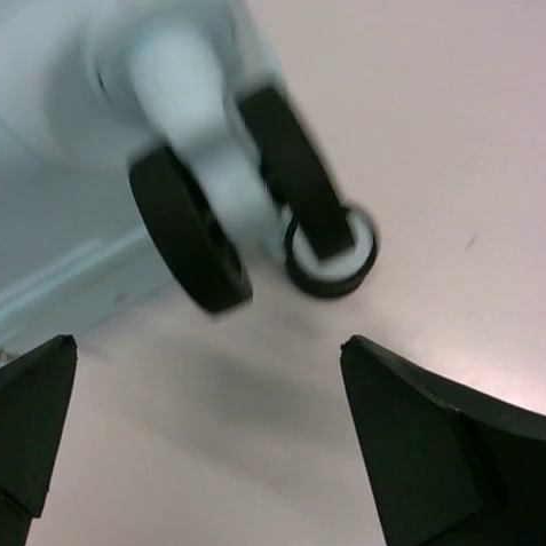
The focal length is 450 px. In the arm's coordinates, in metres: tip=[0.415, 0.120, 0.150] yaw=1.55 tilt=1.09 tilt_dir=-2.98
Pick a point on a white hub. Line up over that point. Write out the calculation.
White hub: at (342, 268)
Where the gripper would land: (293, 359)
Offset right in the image ≈ 0.038 m
Offset up in the image ≈ 0.053 m
Image right, in the arm's axes = (cos(yaw), sin(yaw)) = (cos(1.55), sin(1.55)) = (0.021, 1.000)
Image up, in the arm's axes = (-sin(yaw), cos(yaw)) = (-1.000, 0.021)
Move = offset right · image right + offset up · image up = 0.038 · (0.021, 1.000) + 0.053 · (-1.000, 0.021) = (-0.052, 0.039) m
Target = tip + move = (0.415, 0.120) + (-0.052, 0.039) = (0.363, 0.159) m
Distance to move = √((-0.052)² + 0.039²) = 0.065 m
Already lined up (within 0.02 m)? 0.065 ≥ 0.02, so no
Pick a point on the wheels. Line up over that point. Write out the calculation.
Wheels: at (192, 235)
Where the gripper would land: (293, 359)
Offset right in the image ≈ 0.006 m (as if seen from straight overhead; perspective puts the point's pixel left of the landing spot)
Offset up in the image ≈ 0.029 m
Image right, in the arm's axes = (cos(yaw), sin(yaw)) = (cos(1.55), sin(1.55)) = (0.021, 1.000)
Image up, in the arm's axes = (-sin(yaw), cos(yaw)) = (-1.000, 0.021)
Move = offset right · image right + offset up · image up = 0.006 · (0.021, 1.000) + 0.029 · (-1.000, 0.021) = (-0.029, 0.007) m
Target = tip + move = (0.415, 0.120) + (-0.029, 0.007) = (0.386, 0.127) m
Distance to move = √((-0.029)² + 0.007²) = 0.030 m
Already lined up (within 0.02 m)? 0.030 ≥ 0.02, so no
